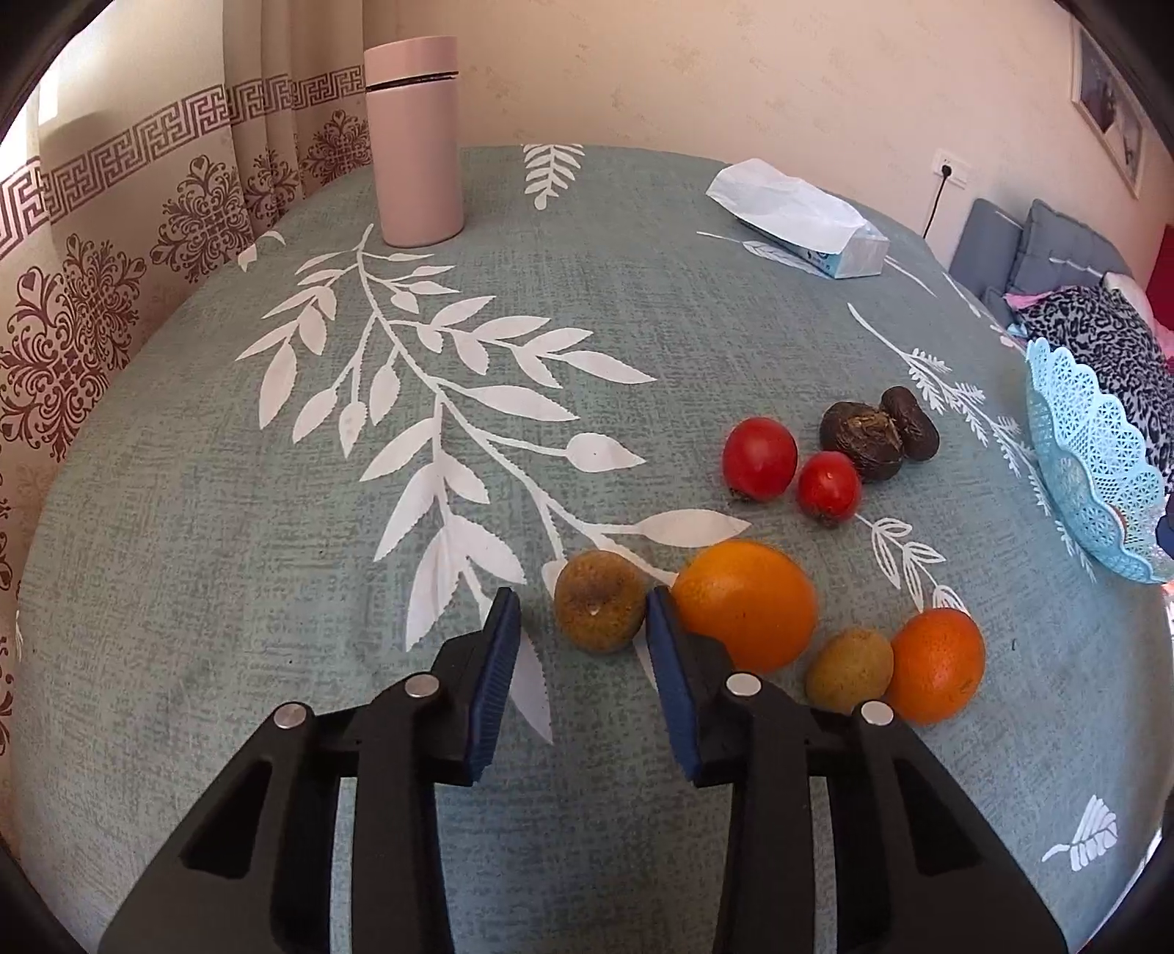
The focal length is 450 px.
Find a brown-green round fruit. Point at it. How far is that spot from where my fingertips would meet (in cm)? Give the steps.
Where the fingertips would meet: pixel (581, 602), depth ~ 13.1 cm
Brown-green round fruit: pixel (600, 602), depth ~ 11.1 cm
Ahead = object depth - fingertip depth = 11.1 - 13.1 = -2.0 cm
Right of the fingertips ~ 0.5 cm
Down from the fingertips ~ -0.5 cm
Distance = sqrt(ahead**2 + right**2 + down**2) = sqrt((-2.0)**2 + 0.5**2 + (-0.5)**2) = 2.1 cm
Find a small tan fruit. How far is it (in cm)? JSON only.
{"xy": [850, 668], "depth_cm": 10.2}
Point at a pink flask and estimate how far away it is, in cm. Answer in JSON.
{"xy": [415, 142], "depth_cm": 21.8}
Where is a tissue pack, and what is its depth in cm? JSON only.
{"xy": [800, 219], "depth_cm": 27.3}
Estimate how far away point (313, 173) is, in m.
0.47
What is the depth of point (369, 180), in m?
0.35
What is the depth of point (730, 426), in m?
0.18
